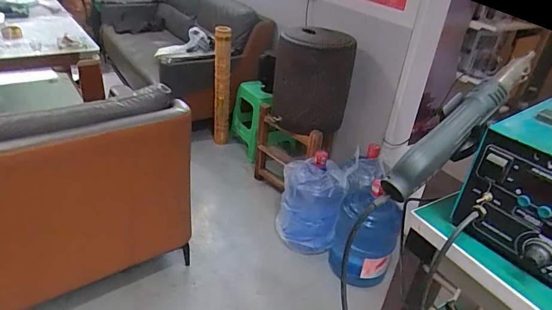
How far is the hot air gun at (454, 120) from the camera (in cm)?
43.6
